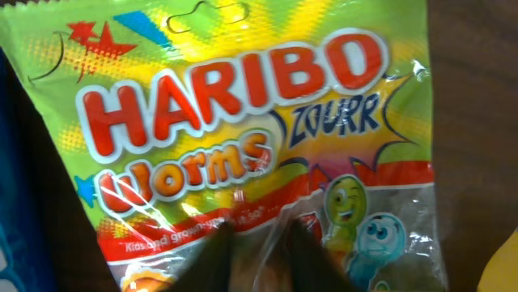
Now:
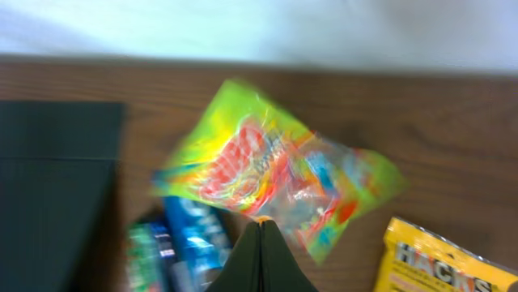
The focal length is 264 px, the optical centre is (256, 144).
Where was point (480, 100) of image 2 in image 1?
out of view
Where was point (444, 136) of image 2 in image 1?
out of view
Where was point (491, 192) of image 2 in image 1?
out of view
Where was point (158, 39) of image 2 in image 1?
out of view
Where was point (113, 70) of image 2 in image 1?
out of view
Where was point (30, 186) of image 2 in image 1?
out of view
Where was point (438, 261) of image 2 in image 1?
out of view
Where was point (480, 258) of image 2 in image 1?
out of view
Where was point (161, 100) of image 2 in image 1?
out of view
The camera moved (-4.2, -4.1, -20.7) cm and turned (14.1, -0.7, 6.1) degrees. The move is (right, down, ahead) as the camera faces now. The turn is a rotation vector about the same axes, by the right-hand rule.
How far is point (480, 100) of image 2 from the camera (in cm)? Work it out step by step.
Same point in image 1: out of view, so can't triangulate
Depth by eye ≈ 32.1 cm
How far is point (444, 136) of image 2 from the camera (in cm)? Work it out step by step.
Same point in image 1: out of view, so can't triangulate
Depth by eye ≈ 31.4 cm
